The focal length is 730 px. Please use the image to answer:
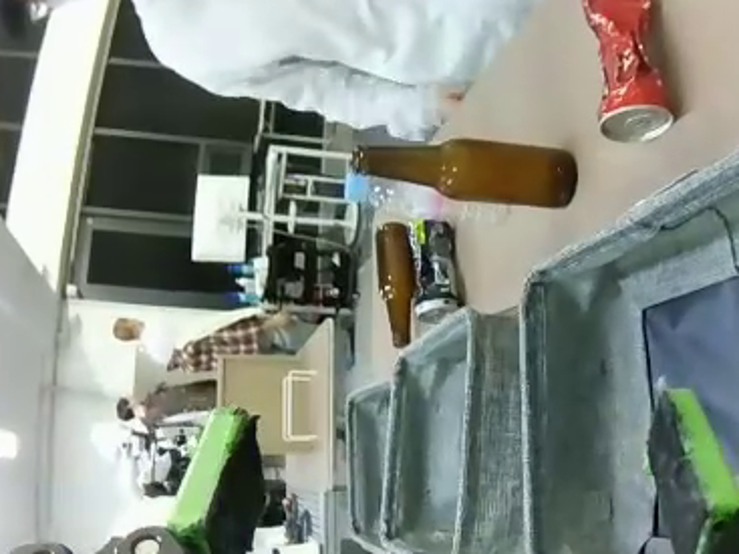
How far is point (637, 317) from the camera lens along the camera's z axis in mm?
489

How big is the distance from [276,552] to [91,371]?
3.537 meters

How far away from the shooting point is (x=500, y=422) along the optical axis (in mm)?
555

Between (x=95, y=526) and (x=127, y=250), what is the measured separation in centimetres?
224.6

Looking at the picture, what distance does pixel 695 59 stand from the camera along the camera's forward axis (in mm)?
446

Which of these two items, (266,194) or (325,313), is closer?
(325,313)

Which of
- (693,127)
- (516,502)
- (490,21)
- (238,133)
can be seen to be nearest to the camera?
(693,127)

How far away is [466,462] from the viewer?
54.5cm

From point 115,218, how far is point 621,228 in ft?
19.920

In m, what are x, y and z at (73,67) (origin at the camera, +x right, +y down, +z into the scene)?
(-2.531, -1.713, 5.662)

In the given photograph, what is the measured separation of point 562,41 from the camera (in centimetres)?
64.5

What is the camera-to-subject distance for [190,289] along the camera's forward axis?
5814mm

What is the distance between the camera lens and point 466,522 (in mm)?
531

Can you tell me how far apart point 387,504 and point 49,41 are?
605.3 centimetres

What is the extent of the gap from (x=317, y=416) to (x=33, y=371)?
337.1cm

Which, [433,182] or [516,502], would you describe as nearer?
[516,502]

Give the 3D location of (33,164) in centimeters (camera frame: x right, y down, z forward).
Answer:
(-276.0, -86.9, 549.8)

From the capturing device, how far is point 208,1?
0.991m

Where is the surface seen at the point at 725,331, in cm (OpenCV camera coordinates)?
(21.2, 3.6, 40.1)

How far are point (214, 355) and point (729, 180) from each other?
460.2cm

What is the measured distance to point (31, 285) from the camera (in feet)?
16.272

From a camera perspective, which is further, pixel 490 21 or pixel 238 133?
pixel 238 133

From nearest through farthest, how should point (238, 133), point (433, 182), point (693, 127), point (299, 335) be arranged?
point (693, 127), point (433, 182), point (299, 335), point (238, 133)
